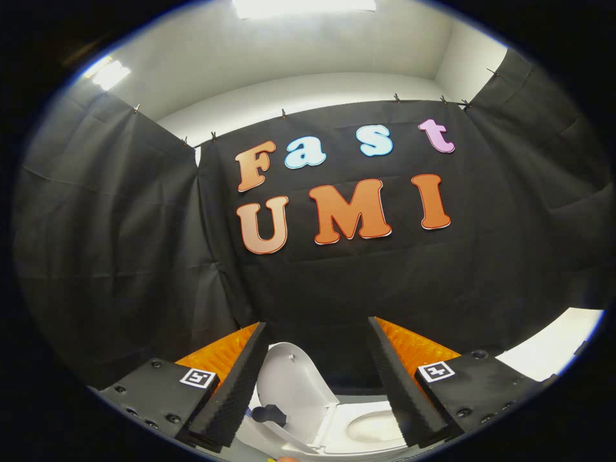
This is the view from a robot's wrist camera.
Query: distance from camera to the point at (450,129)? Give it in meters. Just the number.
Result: 0.987
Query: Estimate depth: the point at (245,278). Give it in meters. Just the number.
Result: 1.139
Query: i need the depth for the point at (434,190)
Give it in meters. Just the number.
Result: 0.968
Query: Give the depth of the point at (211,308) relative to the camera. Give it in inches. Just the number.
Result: 39.2
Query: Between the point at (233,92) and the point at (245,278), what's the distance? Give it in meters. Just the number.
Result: 2.099
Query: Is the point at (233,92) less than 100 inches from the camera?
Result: Yes
